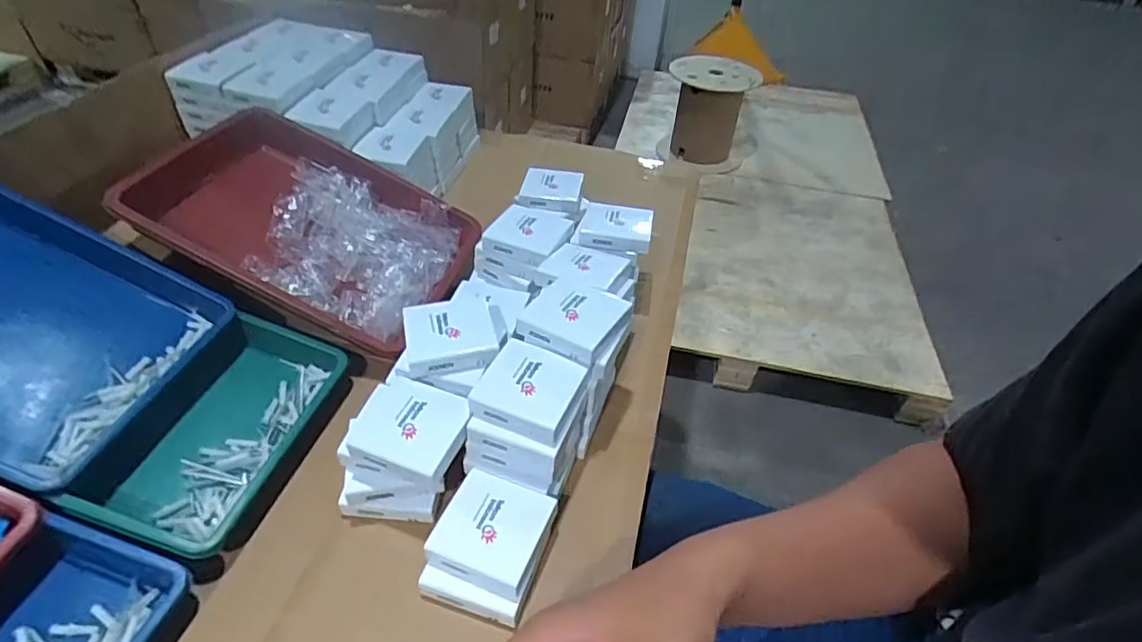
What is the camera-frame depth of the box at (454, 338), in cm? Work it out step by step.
Edges: (404, 348), (506, 331)
Real size parallel to the image plane: about 10.1 cm
Size in pixels = sqrt((506 - 404)^2 + (348 - 331)^2) = 103 px
Focal length: about 590 px
Depth = focal length * real size / size in pixels = 590 * 10.1 / 103 = 57.9 cm
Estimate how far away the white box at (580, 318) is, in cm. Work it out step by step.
Edges: (530, 302), (613, 336)
Real size parallel to the image plane: about 8.8 cm
Size in pixels = sqrt((613 - 530)^2 + (336 - 302)^2) = 90 px
Depth = focal length * real size / size in pixels = 590 * 8.8 / 90 = 57.7 cm
